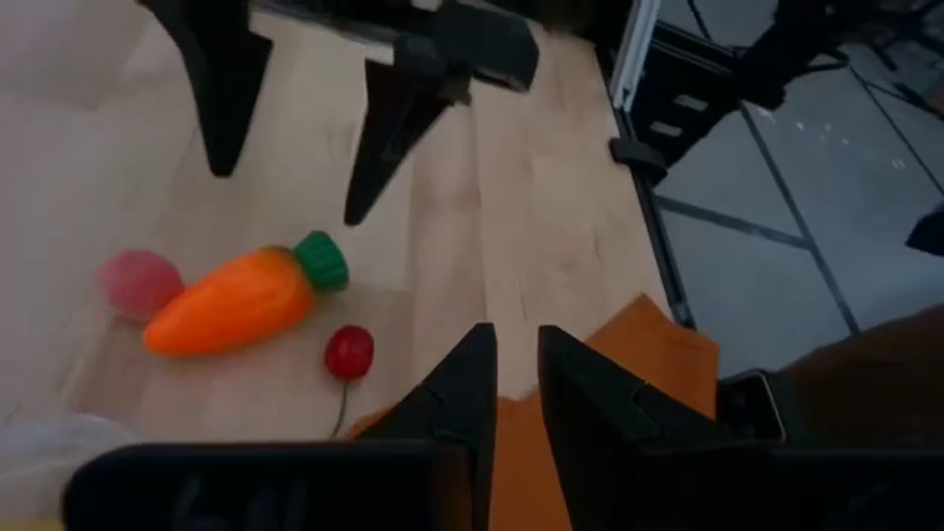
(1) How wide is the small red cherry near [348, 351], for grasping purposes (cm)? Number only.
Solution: 2.3
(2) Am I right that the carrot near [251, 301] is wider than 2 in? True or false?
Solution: false
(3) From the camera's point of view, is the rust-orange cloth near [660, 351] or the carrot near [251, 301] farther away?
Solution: rust-orange cloth
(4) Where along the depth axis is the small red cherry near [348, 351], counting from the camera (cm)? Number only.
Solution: 23.3
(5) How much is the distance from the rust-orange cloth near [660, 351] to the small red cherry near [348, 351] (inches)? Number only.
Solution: 8.1
